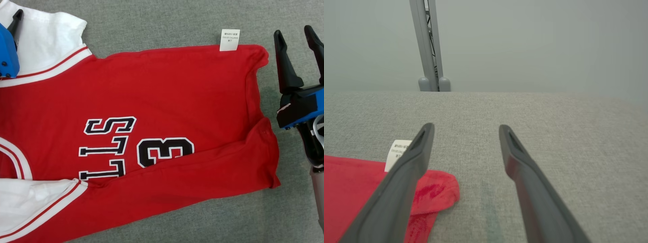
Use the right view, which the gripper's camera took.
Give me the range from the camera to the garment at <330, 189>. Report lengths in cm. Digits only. 12.9
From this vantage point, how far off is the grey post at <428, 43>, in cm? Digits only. 47.2
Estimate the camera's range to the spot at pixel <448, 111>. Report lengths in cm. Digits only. 23.5
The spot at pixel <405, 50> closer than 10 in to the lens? no
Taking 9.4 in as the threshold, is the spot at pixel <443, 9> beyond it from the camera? yes
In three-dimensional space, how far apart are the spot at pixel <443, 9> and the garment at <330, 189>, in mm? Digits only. 452
